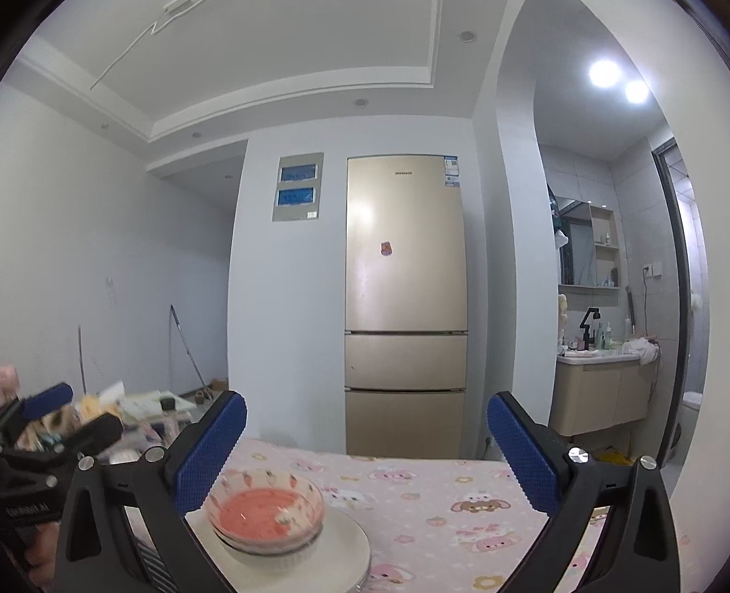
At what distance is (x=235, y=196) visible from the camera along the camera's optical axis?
304.9 centimetres

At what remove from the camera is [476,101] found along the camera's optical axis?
4.933ft

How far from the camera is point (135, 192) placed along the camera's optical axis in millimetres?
1980

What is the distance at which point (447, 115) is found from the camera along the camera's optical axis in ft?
5.598

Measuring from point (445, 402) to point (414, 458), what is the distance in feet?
0.965

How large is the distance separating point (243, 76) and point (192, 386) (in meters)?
3.113

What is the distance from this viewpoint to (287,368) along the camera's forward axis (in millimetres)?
1740

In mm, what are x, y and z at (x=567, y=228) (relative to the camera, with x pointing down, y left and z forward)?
(-472, -1354, 1555)

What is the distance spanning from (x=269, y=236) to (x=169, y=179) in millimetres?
1799

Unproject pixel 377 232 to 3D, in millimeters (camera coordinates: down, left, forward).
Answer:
(-271, -51, 1208)

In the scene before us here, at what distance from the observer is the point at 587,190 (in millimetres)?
1565

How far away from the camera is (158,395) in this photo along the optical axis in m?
0.641

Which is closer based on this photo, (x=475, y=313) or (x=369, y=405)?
(x=369, y=405)

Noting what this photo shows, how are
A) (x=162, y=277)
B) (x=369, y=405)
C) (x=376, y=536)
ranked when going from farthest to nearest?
1. (x=162, y=277)
2. (x=369, y=405)
3. (x=376, y=536)

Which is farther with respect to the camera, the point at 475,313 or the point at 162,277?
the point at 162,277

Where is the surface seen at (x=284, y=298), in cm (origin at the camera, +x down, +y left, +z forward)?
(1.1, 50.3, 176.8)

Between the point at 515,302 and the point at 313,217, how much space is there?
128.4 centimetres

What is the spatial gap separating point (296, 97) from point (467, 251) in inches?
59.75

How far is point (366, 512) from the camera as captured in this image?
0.347 meters

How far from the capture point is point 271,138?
186.8 centimetres

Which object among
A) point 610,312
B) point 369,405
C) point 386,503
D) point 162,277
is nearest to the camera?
point 386,503

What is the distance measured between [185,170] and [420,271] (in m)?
2.495

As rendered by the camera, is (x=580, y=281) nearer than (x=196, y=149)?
Yes
